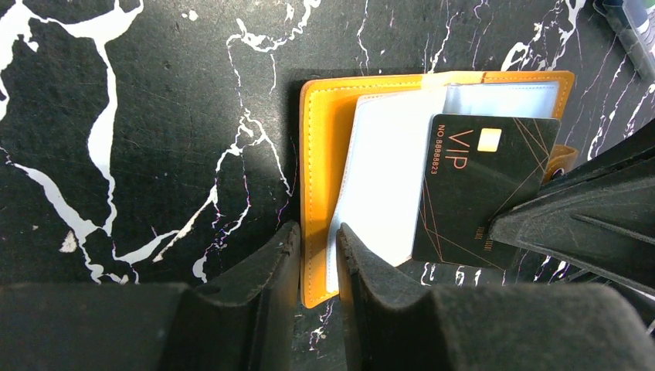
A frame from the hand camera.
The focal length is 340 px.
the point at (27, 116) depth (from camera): 4 in.
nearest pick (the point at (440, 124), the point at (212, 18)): The point at (212, 18).
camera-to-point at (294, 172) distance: 5 in.
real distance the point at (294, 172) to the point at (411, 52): 3 in.
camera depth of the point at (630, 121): 11 in.
